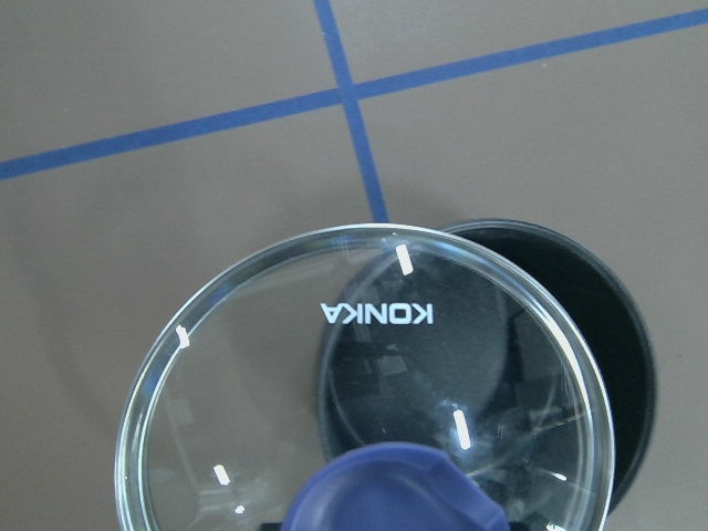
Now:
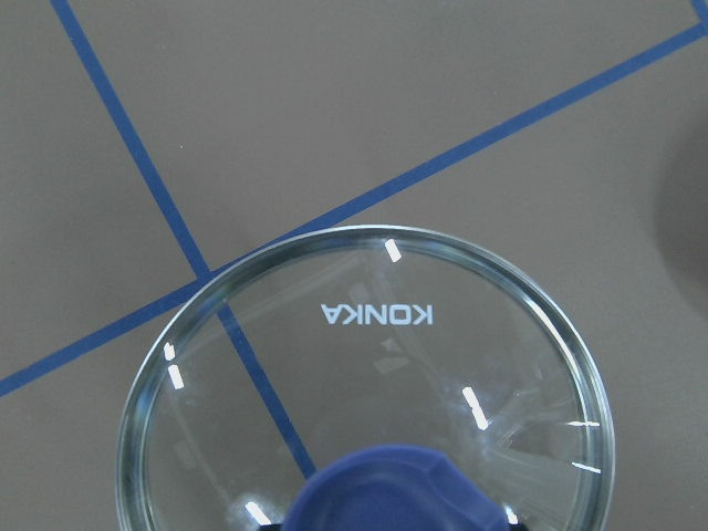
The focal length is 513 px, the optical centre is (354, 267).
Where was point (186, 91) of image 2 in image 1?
out of view
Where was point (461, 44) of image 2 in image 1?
[39, 46]
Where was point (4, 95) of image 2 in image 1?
out of view
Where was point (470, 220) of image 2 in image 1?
[2, 252]
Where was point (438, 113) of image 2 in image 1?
out of view
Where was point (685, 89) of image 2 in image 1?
[301, 160]
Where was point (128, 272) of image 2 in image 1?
out of view
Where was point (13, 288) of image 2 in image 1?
out of view
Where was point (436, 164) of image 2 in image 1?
out of view
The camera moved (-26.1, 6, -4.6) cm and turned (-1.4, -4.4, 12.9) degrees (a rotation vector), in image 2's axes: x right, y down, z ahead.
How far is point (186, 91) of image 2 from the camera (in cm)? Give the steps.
In image 1: out of view, so can't triangulate
Estimated depth ~ 34.6 cm
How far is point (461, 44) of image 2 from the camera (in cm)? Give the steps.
In image 1: (39, 46)
Lens distortion: small
Without the rotation = (39, 46) rotated by (1.4, 4.4, -12.9) degrees = (48, 111)
Parallax in x = 48 - 461 = -413 px
Pixels from centre = 48 - 354 = -306 px
Depth = (focal length * move right - pixels from centre * move ahead) / parallax = (513 * (-26.1) - (-306) * (-4.6)) / (-413) = (-13389.3 - 1407.6) / (-413) = -14796.9 / (-413) = 35.8 cm
